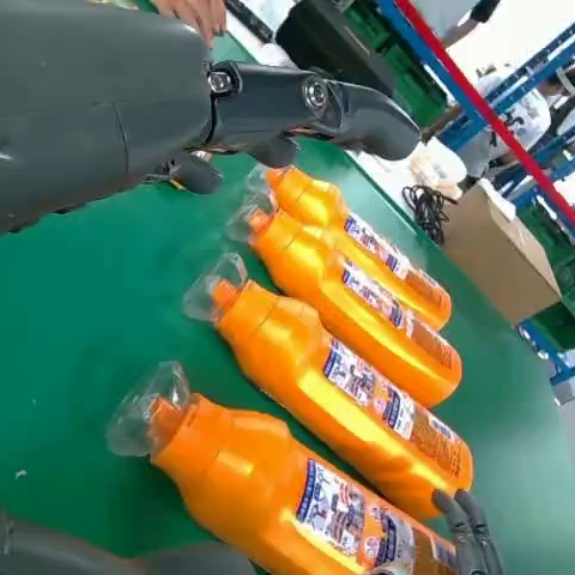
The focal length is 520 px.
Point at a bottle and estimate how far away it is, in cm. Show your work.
Pixel: (382, 431)
Endpoints: (301, 421), (357, 356)
Size in pixels = √((357 − 301)² + (421 − 356)²) = 86 px
Real size ≈ 6.6 cm
Depth = focal length × real size ÷ size in pixels = 520 × 6.6 ÷ 86 = 39.9 cm
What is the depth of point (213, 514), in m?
0.274
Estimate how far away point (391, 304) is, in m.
0.481
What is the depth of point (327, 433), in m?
0.380
